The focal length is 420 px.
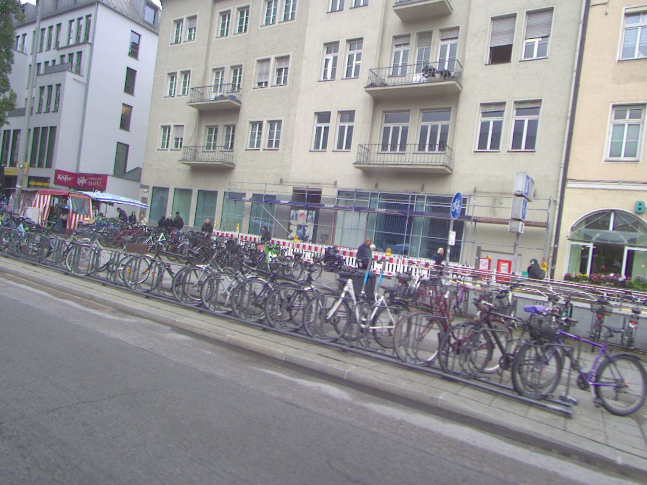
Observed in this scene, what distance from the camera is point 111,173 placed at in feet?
136

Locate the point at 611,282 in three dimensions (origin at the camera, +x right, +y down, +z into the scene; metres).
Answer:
(11.19, 1.48, 15.72)

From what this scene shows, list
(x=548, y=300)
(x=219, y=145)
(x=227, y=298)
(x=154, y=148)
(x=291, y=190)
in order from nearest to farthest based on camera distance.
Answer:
1. (x=227, y=298)
2. (x=548, y=300)
3. (x=291, y=190)
4. (x=219, y=145)
5. (x=154, y=148)

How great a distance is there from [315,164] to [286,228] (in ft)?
13.4

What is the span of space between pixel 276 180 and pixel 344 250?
747 centimetres

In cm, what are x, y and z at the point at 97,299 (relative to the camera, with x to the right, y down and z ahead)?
(-387, 95, 756)

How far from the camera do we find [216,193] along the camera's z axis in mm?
30052

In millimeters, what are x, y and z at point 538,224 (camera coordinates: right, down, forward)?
(8909, -710, 17003)

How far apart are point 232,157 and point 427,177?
46.9 feet

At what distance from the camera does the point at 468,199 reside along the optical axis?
19429 mm

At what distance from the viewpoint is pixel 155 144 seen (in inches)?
1326

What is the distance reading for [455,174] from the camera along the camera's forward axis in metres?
20.0

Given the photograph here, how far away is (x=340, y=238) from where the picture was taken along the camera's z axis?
952 inches

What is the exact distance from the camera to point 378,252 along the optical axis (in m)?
21.0

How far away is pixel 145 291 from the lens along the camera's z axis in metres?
8.35

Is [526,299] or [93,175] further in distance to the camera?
[93,175]

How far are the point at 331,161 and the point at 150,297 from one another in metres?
17.4

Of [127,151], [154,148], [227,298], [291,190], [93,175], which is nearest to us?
[227,298]

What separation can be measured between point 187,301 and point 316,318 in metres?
2.69

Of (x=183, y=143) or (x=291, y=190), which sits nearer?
(x=291, y=190)

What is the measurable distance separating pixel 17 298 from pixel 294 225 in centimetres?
1857

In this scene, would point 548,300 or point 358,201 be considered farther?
point 358,201

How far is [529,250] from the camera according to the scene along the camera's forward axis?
17929 millimetres
